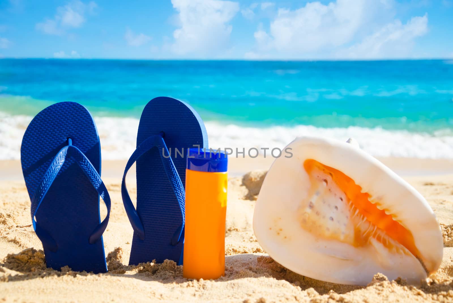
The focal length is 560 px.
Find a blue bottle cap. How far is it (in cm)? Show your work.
Position in the image: (207, 160)
Opposite edges: (187, 158), (227, 163)
Size in the image = √((227 - 187)² + (163 - 158)²) = 40 px
Actual size ≈ 5.1 cm
Depth = focal length × actual size / size in the image = 560 × 5.1 / 40 = 71.4 cm
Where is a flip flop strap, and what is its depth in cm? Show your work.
Position in the image: (49, 182)
Opposite edges: (55, 250), (78, 149)
Size in the image = √((78 - 55)² + (250 - 149)²) = 104 px
Actual size ≈ 13.9 cm
Depth = focal length × actual size / size in the image = 560 × 13.9 / 104 = 74.8 cm
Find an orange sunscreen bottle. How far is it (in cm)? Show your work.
Position in the image: (205, 214)
Opposite edges: (203, 278), (207, 151)
Size in the image = √((207 - 203)² + (278 - 151)²) = 127 px
Actual size ≈ 16.1 cm
Depth = focal length × actual size / size in the image = 560 × 16.1 / 127 = 71.0 cm
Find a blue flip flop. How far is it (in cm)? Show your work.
Position in the image: (66, 186)
Opposite edges: (55, 103), (77, 271)
Size in the image = √((77 - 55)² + (271 - 103)²) = 169 px
Actual size ≈ 23.2 cm
Depth = focal length × actual size / size in the image = 560 × 23.2 / 169 = 76.9 cm
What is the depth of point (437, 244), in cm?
69.9
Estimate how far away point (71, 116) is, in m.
0.796
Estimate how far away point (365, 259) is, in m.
0.727
